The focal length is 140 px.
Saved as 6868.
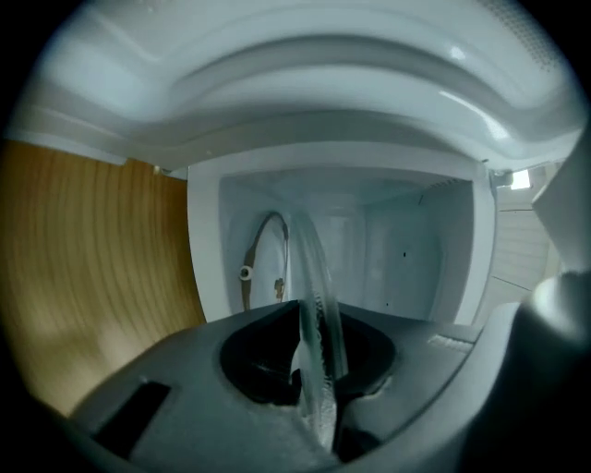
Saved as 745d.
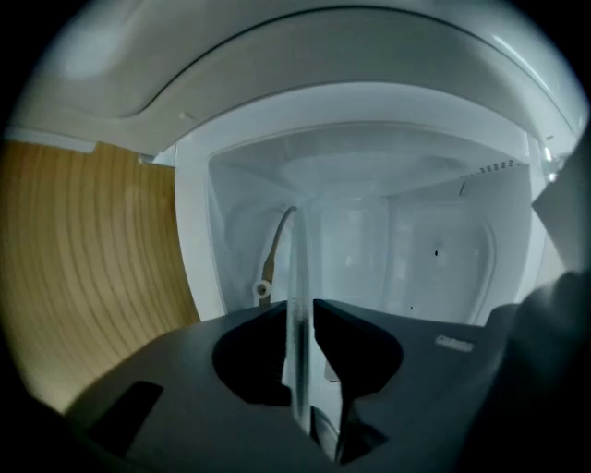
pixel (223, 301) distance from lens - 2.8 in
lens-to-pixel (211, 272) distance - 2.7 in
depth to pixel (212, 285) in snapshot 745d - 2.7 in
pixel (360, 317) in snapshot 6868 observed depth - 2.6 in
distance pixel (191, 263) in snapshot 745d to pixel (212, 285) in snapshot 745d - 0.7 in
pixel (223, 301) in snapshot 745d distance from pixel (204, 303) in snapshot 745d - 0.8 in
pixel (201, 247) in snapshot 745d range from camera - 2.6 in
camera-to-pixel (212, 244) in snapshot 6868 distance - 3.0 in
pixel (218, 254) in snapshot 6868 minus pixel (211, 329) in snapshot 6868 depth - 0.9 in
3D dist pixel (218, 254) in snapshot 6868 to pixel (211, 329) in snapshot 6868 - 1.6 in
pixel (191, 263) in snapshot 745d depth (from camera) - 2.3 in
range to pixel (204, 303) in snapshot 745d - 3.0 in
